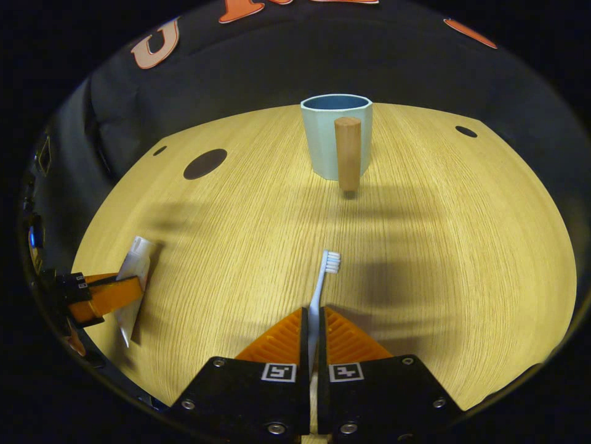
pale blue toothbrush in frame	Yes.
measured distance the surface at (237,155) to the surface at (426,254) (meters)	0.31
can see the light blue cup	Yes.
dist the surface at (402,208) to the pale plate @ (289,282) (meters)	Pale plate not visible.
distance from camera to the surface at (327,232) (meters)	0.18
